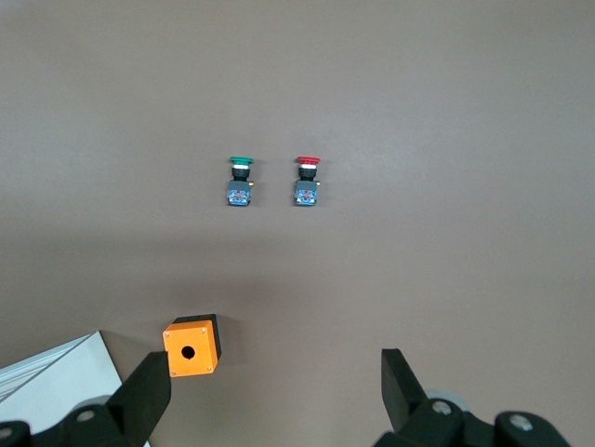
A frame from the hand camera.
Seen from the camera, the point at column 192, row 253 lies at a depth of 625 mm.
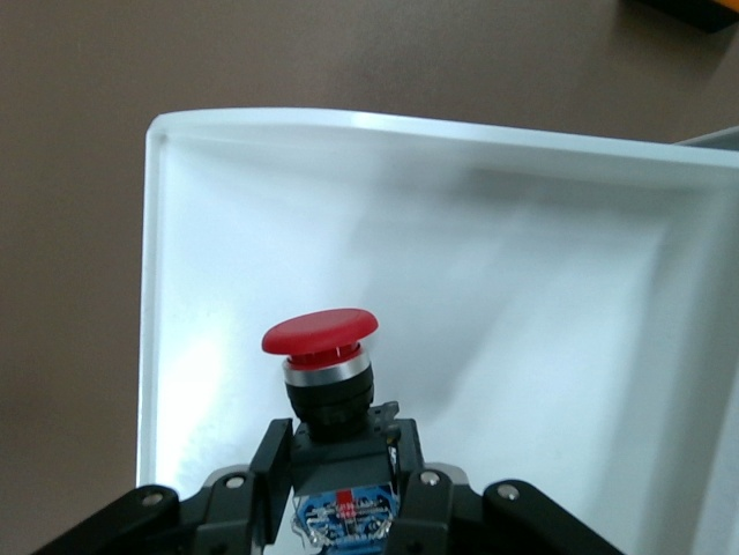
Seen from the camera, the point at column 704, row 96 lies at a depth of 324 mm.
